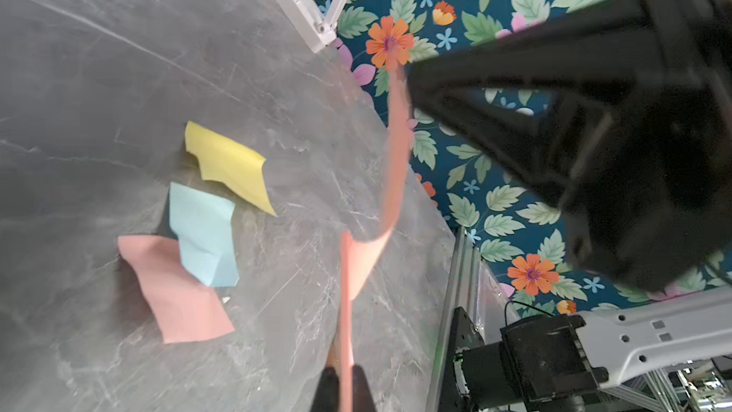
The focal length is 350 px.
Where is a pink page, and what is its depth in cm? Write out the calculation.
Location: (192, 318)
Edges: (149, 235), (201, 340)
Size in pixels = √((201 - 149)² + (340 - 235)²) = 117 px
Actual size ≈ 7.2 cm
Depth = focal length · actual size / size in pixels = 350 · 7.2 / 117 = 21.5 cm
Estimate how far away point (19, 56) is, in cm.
21.7
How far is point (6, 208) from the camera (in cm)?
18.1
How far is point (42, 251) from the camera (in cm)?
18.5
